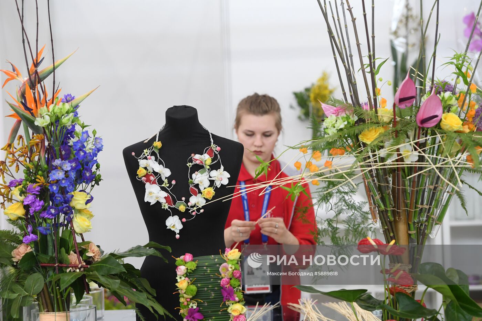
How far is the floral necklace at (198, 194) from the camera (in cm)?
603.1
